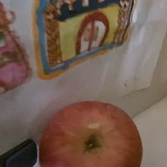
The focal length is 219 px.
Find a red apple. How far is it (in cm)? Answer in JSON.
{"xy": [90, 150], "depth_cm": 12.1}
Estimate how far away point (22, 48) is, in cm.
10.3
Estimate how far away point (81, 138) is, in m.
0.124
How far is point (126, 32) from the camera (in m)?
0.161
